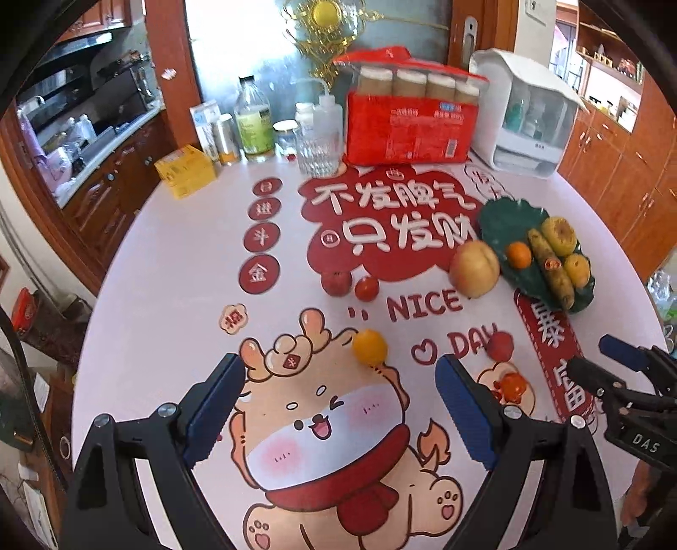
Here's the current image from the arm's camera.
Which is the closer of the two, the spot at pixel [326, 507] or the spot at pixel [466, 285]?
The spot at pixel [326, 507] is closer to the camera.

Of the two, the spot at pixel [441, 170] and the spot at pixel [290, 411], which one is farther back?
The spot at pixel [441, 170], by depth.

How far into the scene is the spot at pixel [290, 180], counting from the camera?
44.4 centimeters from the camera.

What depth does the camera see the spot at pixel [452, 323] at?
27.5 centimeters.

the depth at the spot at pixel [150, 160]?
The camera is 128.4 centimeters from the spot at pixel [150, 160].

Please determine how far apart the spot at pixel [466, 285] and the spot at pixel [441, 170] are.
It's about 32.1 centimeters.

